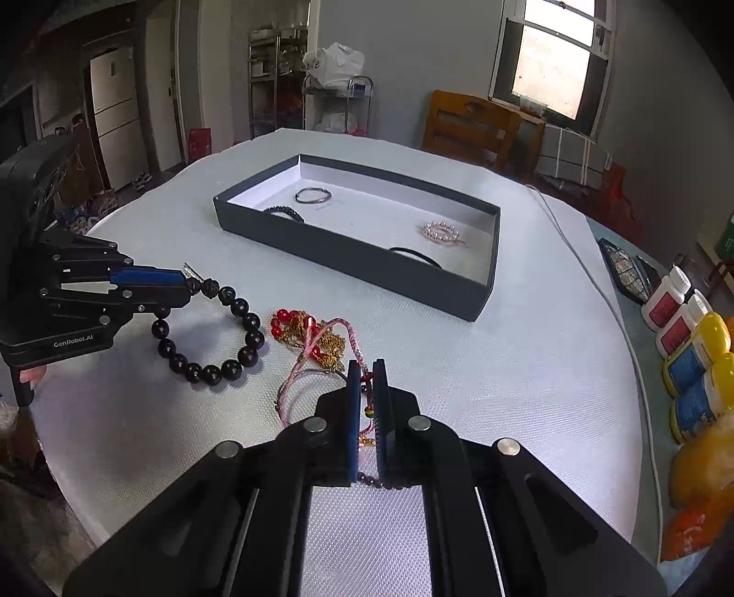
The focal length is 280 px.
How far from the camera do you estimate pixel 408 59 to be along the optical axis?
2.991 feet

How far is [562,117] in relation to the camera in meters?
0.808

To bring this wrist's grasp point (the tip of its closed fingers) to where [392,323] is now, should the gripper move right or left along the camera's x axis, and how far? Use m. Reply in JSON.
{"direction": "right", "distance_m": 0.022}

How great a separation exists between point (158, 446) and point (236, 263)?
18.4 cm

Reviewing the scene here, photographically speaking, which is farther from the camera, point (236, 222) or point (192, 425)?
point (236, 222)

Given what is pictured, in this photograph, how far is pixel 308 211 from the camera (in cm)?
32.6

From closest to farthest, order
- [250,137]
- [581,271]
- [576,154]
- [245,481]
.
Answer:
[245,481] < [581,271] < [576,154] < [250,137]

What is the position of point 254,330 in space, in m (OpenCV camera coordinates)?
(-0.078, 0.021, 0.192)

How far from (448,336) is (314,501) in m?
0.155

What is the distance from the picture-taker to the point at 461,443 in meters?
0.067

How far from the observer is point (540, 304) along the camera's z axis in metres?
0.252

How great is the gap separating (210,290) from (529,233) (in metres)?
0.402

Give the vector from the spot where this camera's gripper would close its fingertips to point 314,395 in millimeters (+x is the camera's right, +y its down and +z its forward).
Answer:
(-33, 24, 45)

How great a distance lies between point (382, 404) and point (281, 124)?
2670 millimetres

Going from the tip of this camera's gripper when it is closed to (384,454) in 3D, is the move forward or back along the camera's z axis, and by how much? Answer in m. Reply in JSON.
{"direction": "back", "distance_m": 0.059}

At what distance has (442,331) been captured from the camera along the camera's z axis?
0.722 ft

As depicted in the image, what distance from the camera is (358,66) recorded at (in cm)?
91.3

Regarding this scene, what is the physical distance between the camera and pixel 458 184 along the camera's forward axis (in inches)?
17.51

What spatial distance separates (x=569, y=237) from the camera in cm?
36.6

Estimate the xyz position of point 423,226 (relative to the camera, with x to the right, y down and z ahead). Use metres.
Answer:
(0.071, -0.089, 0.322)

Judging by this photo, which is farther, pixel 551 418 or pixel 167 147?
pixel 167 147

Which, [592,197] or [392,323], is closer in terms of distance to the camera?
[392,323]

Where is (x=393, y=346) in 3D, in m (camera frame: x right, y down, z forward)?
(0.022, 0.034, 0.206)

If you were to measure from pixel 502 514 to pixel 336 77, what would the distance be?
4.408ft

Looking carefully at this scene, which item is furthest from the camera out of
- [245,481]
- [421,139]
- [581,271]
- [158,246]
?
[421,139]

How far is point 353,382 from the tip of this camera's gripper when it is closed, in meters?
0.029

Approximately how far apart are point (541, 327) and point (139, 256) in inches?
17.57
